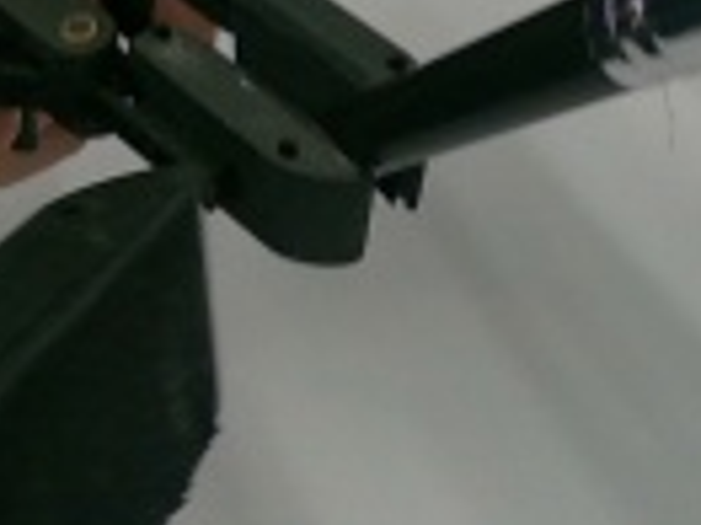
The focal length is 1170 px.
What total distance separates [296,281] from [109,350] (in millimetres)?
235

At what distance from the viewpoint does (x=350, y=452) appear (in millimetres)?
272

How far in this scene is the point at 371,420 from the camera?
0.28 m

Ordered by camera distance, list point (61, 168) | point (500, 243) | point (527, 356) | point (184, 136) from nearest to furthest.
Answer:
1. point (184, 136)
2. point (527, 356)
3. point (500, 243)
4. point (61, 168)

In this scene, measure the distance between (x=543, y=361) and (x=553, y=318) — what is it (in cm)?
1.2

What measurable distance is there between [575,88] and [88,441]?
64 millimetres

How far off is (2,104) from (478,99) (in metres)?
0.08

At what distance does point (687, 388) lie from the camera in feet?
0.82

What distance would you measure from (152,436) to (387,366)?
7.94 inches

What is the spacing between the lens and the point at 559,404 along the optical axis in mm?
260

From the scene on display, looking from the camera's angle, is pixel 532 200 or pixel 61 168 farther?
pixel 61 168

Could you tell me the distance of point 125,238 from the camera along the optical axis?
8.2cm

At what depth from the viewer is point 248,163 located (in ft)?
0.56

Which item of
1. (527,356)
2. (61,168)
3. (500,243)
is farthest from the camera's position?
(61,168)

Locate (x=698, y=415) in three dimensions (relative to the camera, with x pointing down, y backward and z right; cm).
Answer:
(3.3, -24.6, 7.5)

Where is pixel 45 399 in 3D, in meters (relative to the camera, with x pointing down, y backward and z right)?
(0.008, -0.072, -0.017)

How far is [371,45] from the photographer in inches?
7.23

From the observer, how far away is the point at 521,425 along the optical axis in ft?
0.85

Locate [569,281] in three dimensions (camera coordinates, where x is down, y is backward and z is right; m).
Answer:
(0.005, -0.282, 0.054)

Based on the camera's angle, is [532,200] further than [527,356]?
Yes

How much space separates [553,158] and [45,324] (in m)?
0.25

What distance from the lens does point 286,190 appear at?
16.8 centimetres

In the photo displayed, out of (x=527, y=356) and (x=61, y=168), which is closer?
(x=527, y=356)
